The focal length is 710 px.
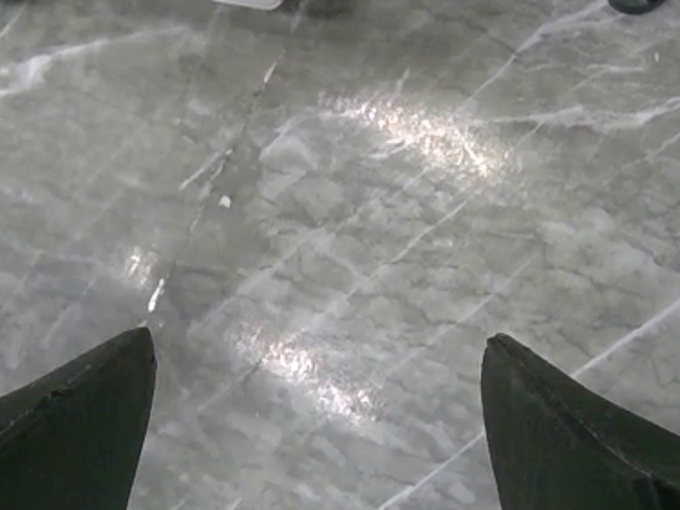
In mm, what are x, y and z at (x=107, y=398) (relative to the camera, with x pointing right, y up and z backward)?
(-39, -24, -120)

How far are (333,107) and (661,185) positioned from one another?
127 mm

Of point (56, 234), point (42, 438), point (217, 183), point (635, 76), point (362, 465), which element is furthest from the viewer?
point (56, 234)

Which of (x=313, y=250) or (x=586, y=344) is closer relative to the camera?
(x=586, y=344)

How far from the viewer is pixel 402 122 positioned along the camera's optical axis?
28.0 cm

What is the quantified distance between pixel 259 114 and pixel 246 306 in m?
0.081

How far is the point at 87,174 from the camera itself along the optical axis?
32.7cm

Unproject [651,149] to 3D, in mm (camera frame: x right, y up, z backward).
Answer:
(110, 37, -251)

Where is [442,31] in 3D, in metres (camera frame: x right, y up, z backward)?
(0.040, 0.086, -0.276)

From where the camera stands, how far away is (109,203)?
32.2 centimetres

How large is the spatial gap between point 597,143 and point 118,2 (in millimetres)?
218

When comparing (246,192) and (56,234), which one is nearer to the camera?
(246,192)

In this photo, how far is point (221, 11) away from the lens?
30.7cm

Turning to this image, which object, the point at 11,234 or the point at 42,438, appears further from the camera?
the point at 11,234

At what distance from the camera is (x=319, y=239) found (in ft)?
0.952

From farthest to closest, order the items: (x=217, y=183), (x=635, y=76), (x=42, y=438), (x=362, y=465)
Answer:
(x=217, y=183), (x=362, y=465), (x=635, y=76), (x=42, y=438)

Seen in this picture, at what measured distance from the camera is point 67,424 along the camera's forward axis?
10.3 cm

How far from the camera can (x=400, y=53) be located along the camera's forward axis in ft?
0.922

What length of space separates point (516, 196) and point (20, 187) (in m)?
0.231

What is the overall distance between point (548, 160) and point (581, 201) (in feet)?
0.063

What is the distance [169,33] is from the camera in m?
0.314

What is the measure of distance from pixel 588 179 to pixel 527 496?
0.566 feet

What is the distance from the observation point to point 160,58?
31.6 cm
